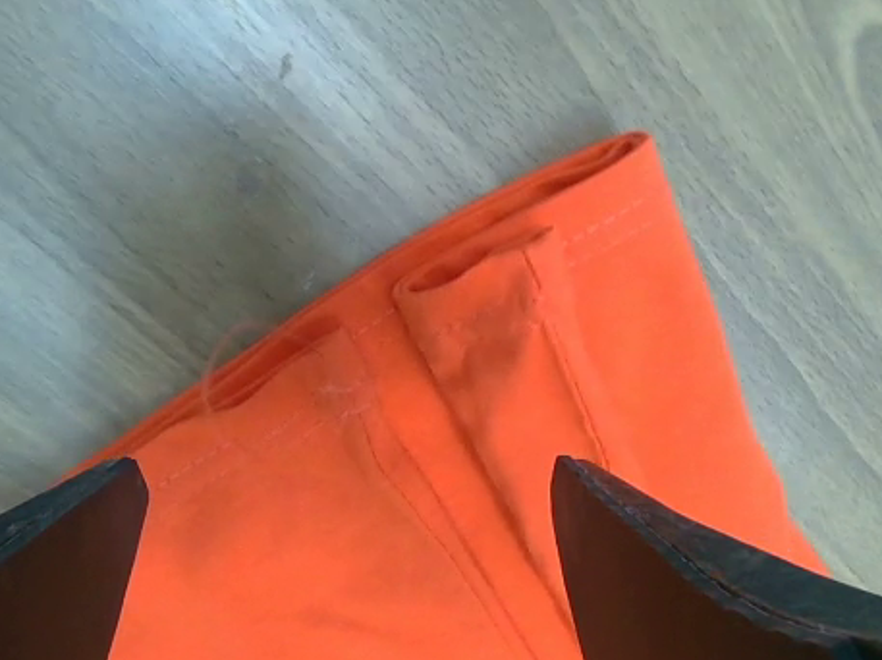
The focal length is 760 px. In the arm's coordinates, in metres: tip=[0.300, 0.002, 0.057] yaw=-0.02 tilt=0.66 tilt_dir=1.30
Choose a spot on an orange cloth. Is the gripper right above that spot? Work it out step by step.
Orange cloth: at (346, 657)
Going straight down, the gripper lands at: (319, 416)
Offset right in the image ≈ 0.006 m
Offset up in the image ≈ -0.074 m
Image right, in the arm's axes = (cos(yaw), sin(yaw)) = (cos(-0.02), sin(-0.02)) = (1.000, -0.020)
Image up, in the arm's axes = (-sin(yaw), cos(yaw)) = (0.020, 1.000)
Move = offset right × image right + offset up × image up = 0.006 × (1.000, -0.020) + (-0.074) × (0.020, 1.000) = (0.005, -0.074) m
New position = tip + move = (0.300, 0.002) + (0.005, -0.074) = (0.305, -0.072) m
Length of the move = √(0.005² + (-0.074)²) = 0.074 m
Lined up (within 0.02 m)? 0.074 ≥ 0.02, so no
